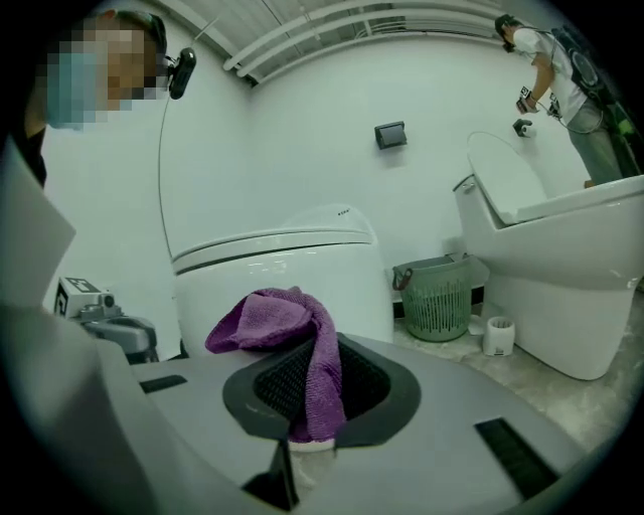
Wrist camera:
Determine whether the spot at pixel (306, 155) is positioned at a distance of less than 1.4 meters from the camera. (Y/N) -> Y
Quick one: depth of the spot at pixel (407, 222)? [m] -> 0.777 meters
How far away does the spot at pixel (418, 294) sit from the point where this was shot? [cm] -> 51.2 centimeters
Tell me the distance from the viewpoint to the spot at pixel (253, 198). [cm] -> 114.1 centimeters
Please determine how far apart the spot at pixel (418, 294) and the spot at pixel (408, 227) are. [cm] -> 41.6 centimeters
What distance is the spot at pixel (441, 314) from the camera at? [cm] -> 46.1 centimeters
